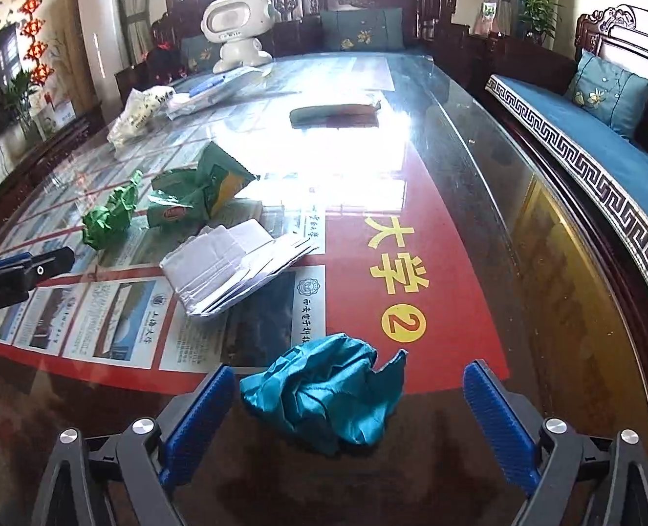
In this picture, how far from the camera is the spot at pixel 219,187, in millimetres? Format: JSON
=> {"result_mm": 217}
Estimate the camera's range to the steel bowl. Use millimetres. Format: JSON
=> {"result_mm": null}
